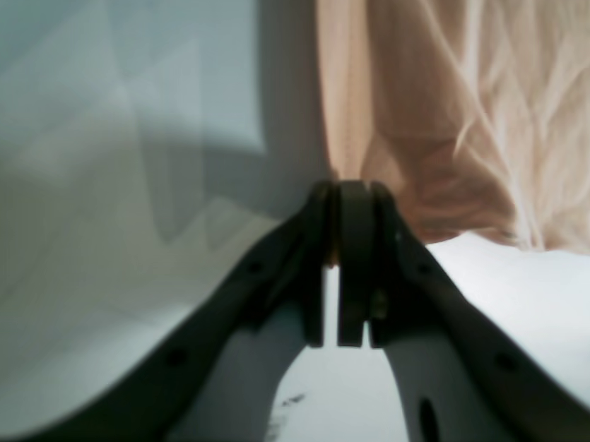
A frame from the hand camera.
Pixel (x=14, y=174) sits 0.089m from the camera.
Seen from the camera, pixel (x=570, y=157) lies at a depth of 0.181m.
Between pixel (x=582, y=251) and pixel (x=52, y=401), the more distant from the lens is pixel (x=582, y=251).
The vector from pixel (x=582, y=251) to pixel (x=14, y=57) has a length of 0.253m.
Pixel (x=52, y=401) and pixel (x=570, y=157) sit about 0.228m from each other.
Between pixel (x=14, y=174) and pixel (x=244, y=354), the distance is 0.063m.
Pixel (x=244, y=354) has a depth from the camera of 0.072m.
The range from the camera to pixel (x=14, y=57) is 0.086m.
